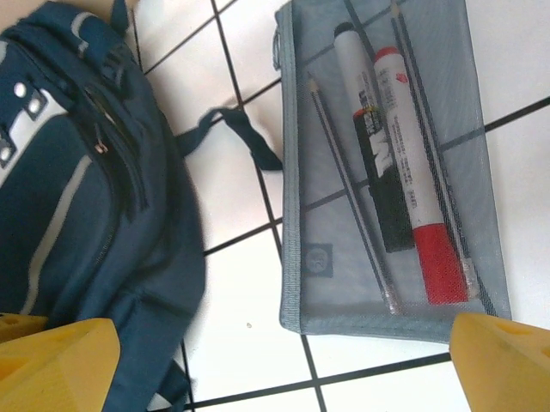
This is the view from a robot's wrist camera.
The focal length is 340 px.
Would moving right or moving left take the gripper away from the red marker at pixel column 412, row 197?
Left.
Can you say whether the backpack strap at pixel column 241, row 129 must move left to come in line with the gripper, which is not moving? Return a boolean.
False
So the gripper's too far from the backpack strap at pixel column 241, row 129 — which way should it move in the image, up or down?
Up.
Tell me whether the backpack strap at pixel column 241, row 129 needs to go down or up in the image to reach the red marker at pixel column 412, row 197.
Down.
